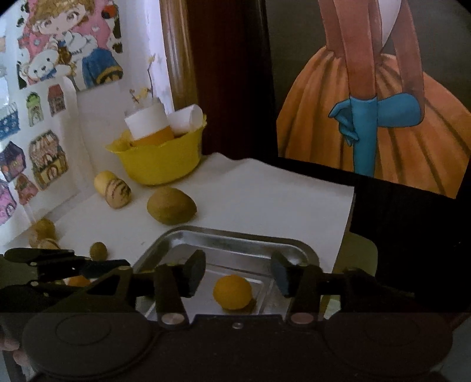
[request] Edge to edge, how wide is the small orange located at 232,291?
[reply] Roughly 3.5 centimeters
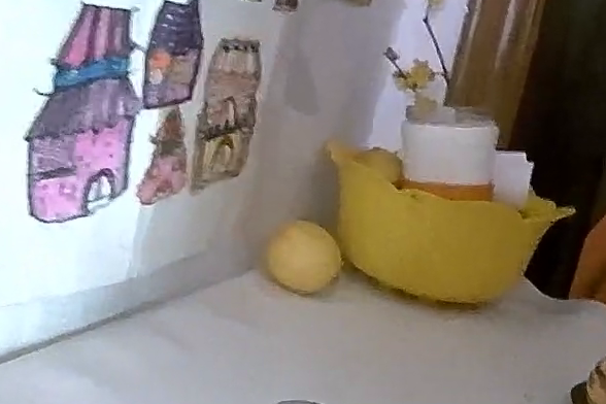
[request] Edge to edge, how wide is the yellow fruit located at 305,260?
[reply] Roughly 5.9 centimeters
